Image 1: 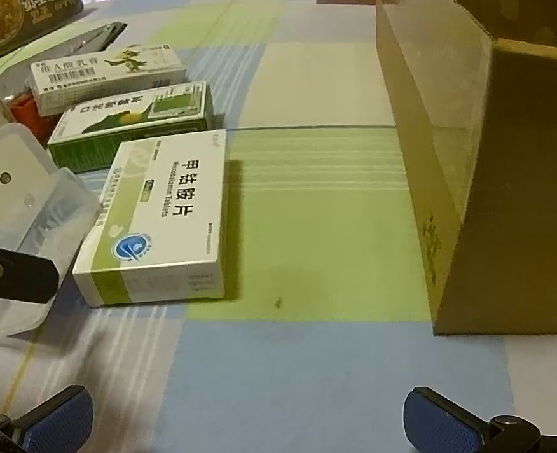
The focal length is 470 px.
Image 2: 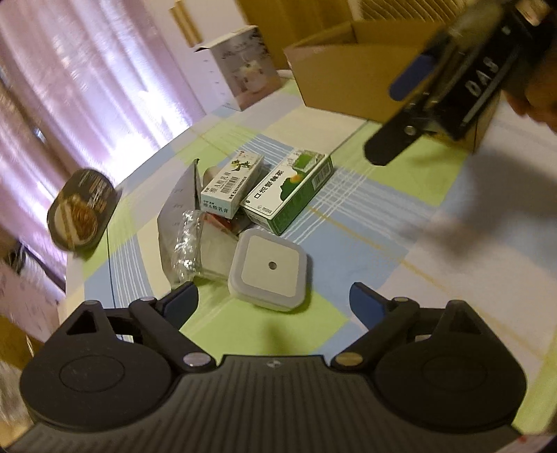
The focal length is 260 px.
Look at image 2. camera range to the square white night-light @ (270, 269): 21cm
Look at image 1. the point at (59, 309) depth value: 22cm
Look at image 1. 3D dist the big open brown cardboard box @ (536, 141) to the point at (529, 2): 35cm
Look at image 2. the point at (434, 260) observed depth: 20cm
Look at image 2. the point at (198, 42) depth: 84cm
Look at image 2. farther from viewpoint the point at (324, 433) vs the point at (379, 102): The point at (379, 102)
